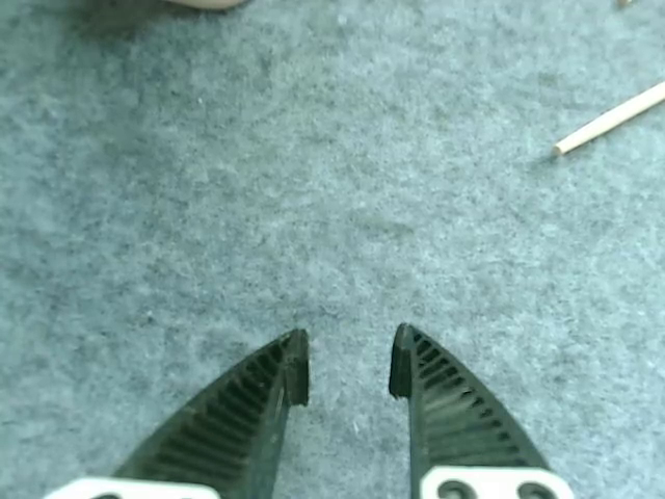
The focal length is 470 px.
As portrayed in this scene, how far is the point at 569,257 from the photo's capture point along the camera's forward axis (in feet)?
0.515

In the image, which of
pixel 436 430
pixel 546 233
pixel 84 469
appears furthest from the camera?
pixel 546 233

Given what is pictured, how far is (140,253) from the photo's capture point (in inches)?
5.42

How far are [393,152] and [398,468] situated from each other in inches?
3.84

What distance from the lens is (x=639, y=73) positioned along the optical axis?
0.172 meters

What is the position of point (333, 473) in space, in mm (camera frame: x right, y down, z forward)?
(-3, 64, 136)

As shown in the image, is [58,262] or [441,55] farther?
[441,55]

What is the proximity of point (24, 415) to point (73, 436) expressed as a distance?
14 mm

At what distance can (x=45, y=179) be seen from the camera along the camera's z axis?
0.450 ft

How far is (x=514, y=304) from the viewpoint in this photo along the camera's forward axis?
0.152 metres

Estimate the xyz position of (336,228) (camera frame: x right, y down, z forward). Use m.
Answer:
(-0.003, -0.007, 0.147)

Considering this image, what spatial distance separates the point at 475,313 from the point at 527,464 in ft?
0.237

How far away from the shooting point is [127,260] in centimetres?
13.7

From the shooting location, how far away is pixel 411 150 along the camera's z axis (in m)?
0.154

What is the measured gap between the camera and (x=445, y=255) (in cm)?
15.1

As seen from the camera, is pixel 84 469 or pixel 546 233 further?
pixel 546 233

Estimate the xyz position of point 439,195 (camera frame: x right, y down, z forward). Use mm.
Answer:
(31, -18, 153)

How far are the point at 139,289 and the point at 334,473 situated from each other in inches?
3.05

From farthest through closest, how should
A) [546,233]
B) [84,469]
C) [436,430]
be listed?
[546,233]
[84,469]
[436,430]

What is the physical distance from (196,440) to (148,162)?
91mm

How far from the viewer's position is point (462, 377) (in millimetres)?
102

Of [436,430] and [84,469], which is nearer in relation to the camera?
[436,430]
